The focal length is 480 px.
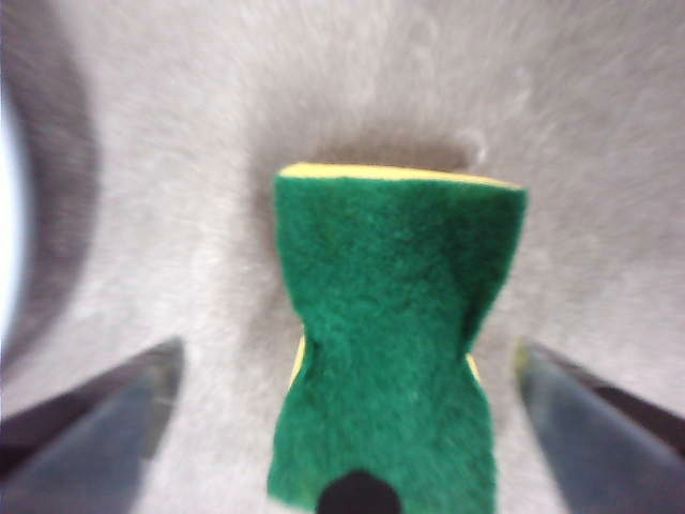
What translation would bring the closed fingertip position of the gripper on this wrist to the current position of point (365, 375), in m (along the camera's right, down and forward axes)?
(0.004, 0.008, 0.003)

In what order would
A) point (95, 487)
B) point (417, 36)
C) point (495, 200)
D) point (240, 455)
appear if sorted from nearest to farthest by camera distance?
point (95, 487), point (495, 200), point (417, 36), point (240, 455)

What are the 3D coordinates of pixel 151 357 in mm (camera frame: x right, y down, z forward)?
(-46, 24, 113)

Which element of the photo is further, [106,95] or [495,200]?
[106,95]

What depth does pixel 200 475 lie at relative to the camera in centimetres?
17.6

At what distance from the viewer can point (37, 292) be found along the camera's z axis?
17.0 centimetres

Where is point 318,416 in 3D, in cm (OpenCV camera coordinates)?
(-0.9, 4.6, 13.9)

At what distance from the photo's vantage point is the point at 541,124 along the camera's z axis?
0.513 feet

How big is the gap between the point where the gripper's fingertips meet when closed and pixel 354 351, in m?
0.003

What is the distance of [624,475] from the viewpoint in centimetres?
9.0

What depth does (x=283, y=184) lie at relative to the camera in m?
0.130

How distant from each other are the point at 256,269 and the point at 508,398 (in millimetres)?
99

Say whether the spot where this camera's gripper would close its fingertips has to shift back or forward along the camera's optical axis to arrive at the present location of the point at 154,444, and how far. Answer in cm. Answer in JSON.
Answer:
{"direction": "back", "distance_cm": 1.9}

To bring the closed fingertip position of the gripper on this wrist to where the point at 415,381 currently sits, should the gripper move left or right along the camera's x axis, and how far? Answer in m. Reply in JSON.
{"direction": "right", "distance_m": 0.018}

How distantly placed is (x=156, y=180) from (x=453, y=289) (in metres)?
0.105

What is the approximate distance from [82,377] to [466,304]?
137mm

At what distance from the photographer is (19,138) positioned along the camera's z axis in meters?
0.163

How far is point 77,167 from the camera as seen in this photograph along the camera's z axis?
0.164 m

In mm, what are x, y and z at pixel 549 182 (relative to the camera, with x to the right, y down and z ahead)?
(65, -24, 159)

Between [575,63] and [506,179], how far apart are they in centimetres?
4.1

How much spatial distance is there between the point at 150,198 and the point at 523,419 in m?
0.150

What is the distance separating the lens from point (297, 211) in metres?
0.130

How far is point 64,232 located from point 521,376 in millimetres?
154

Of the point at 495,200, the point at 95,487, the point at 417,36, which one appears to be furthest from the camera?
the point at 417,36

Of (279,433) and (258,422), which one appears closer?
(279,433)

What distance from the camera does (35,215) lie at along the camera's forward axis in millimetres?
166

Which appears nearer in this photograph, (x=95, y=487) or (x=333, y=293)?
(x=95, y=487)
